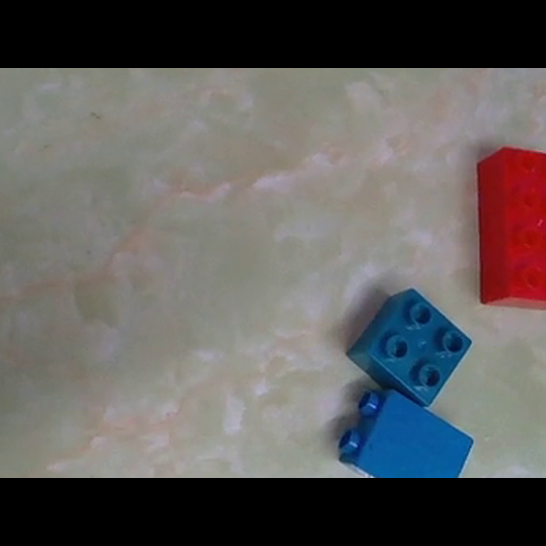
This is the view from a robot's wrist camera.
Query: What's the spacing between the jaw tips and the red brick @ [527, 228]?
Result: 19.8 cm
